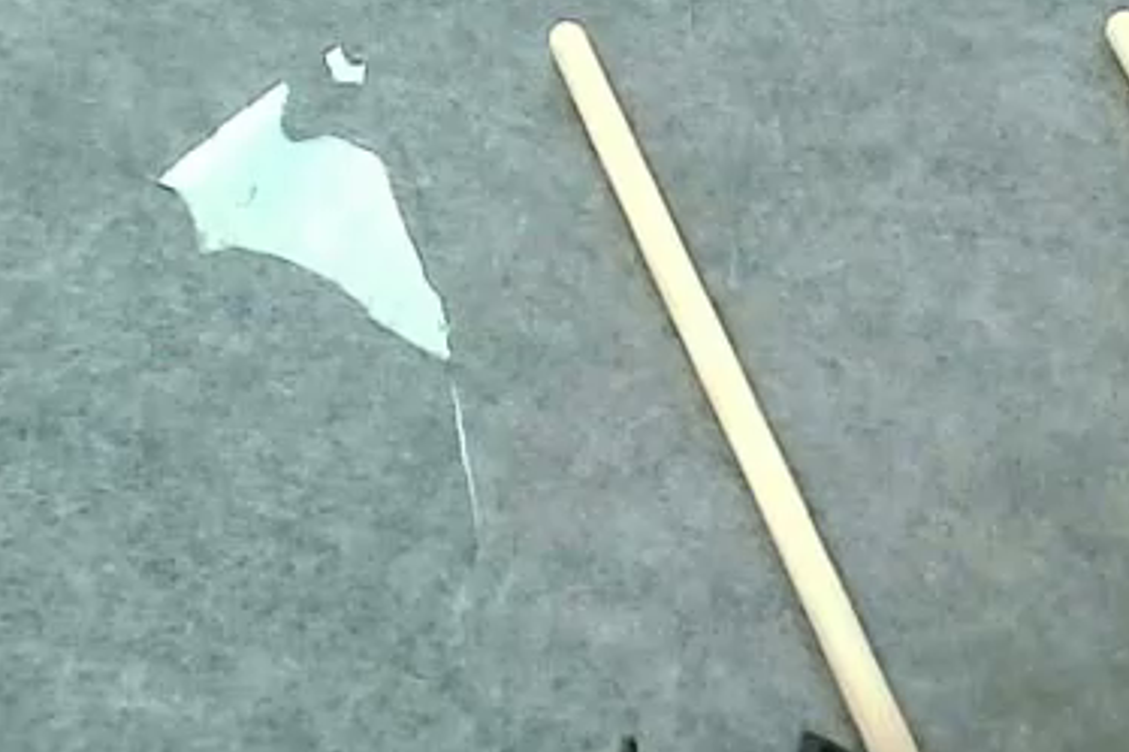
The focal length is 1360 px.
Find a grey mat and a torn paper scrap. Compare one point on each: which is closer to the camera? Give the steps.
Grey mat: at (61, 620), depth: about 16.4 cm
Torn paper scrap: at (321, 200), depth: about 18.9 cm
Compare the depths: 16.4 < 18.9
Closer: grey mat
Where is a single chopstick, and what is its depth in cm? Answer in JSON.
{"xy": [729, 409], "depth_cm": 18.5}
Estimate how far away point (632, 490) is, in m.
0.18
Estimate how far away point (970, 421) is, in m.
0.19
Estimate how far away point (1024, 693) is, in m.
0.18
